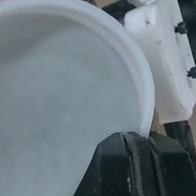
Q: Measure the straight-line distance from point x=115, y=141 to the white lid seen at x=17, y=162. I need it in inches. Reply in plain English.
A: The estimated distance from the white lid seen at x=17, y=162 to point x=115, y=141 is 1.7 inches.
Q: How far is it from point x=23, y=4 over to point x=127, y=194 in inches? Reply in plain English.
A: As the crow flies, point x=23, y=4 to point x=127, y=194 is 2.2 inches.
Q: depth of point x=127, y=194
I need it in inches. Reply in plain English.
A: The camera sees point x=127, y=194 at a depth of 2.6 inches.
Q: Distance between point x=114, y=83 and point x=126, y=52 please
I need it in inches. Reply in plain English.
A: As the crow flies, point x=114, y=83 to point x=126, y=52 is 0.5 inches.
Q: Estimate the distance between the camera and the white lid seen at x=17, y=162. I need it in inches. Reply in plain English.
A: From where the picture was taken, the white lid seen at x=17, y=162 is about 4.3 inches away.
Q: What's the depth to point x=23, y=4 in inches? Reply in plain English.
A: Point x=23, y=4 appears at a camera distance of 3.5 inches.
